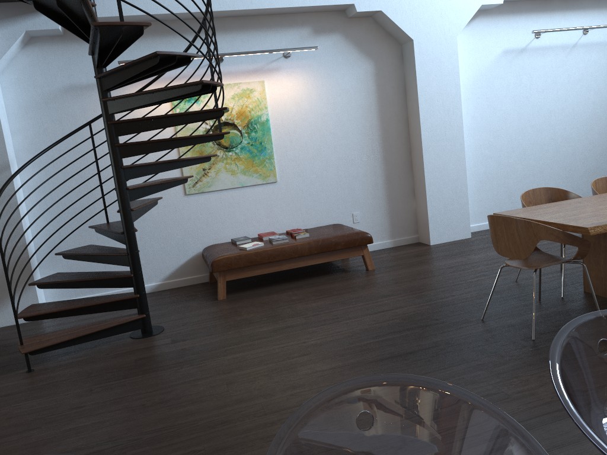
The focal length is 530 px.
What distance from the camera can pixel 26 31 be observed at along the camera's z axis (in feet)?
17.0

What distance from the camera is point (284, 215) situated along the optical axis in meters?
6.46

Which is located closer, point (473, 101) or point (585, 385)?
point (585, 385)

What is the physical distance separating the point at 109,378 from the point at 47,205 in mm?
2693

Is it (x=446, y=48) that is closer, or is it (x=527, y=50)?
(x=446, y=48)

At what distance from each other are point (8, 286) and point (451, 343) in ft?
11.1

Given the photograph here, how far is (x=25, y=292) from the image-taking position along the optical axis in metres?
5.45

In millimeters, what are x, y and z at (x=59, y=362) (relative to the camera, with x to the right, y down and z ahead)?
(-1955, 1086, 4213)

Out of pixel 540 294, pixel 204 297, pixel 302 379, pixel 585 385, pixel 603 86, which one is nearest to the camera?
pixel 585 385

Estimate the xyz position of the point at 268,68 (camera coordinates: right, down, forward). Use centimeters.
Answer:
(-41, -187, 618)

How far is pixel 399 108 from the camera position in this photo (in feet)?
22.0

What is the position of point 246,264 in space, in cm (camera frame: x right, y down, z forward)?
(-59, 38, 545)

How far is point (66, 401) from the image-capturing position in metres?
3.50

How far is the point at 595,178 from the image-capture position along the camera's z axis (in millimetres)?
7726

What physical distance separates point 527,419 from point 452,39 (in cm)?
510

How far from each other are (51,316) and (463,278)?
377cm

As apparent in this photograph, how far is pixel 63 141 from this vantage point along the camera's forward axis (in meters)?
5.65

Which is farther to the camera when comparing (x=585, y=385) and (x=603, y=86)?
(x=603, y=86)

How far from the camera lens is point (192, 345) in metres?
4.23

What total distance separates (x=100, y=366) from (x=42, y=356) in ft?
2.42

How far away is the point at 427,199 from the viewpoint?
21.8 feet

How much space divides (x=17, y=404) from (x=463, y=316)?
10.8 ft

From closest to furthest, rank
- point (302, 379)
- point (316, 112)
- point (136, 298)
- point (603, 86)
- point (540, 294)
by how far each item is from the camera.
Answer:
point (302, 379), point (540, 294), point (136, 298), point (316, 112), point (603, 86)
